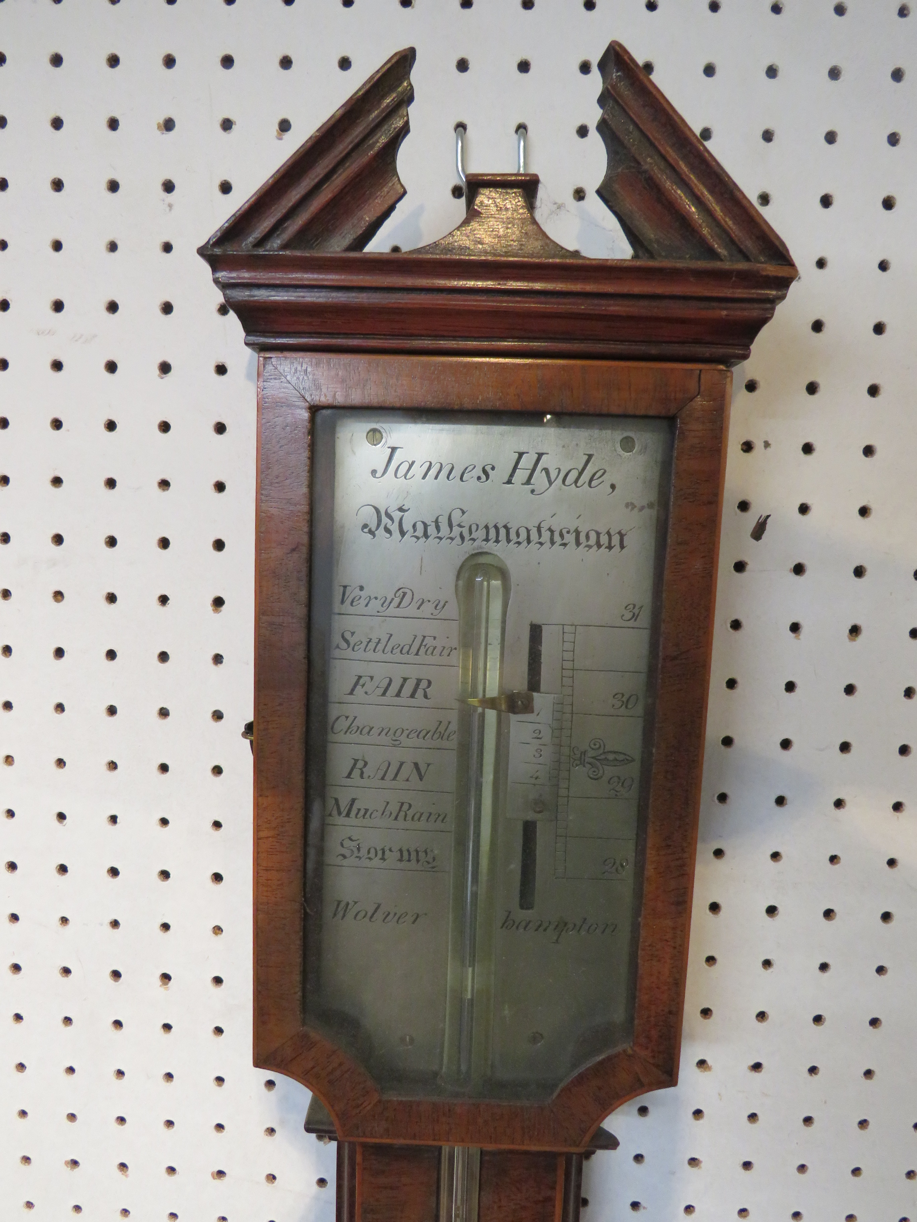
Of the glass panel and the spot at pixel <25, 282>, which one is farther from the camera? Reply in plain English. Of the spot at pixel <25, 282> and the glass panel, the one sitting further away is the spot at pixel <25, 282>.
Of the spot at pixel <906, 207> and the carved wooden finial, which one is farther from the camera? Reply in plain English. Of the carved wooden finial and the spot at pixel <906, 207>, the one sitting further away is the spot at pixel <906, 207>.
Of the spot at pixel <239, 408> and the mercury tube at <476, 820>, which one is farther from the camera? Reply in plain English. Of the mercury tube at <476, 820> and the spot at pixel <239, 408>, the one sitting further away is the spot at pixel <239, 408>.
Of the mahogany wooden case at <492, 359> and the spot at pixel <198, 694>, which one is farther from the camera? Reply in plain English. Of the spot at pixel <198, 694> and the mahogany wooden case at <492, 359>, the one sitting further away is the spot at pixel <198, 694>.
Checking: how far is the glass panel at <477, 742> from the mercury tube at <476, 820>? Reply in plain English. The straight-line distance between the glass panel at <477, 742> and the mercury tube at <476, 820> is 2.5 cm.
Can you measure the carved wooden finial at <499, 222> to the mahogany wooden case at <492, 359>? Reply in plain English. The distance separating the carved wooden finial at <499, 222> and the mahogany wooden case at <492, 359> is roughly 3.9 cm.
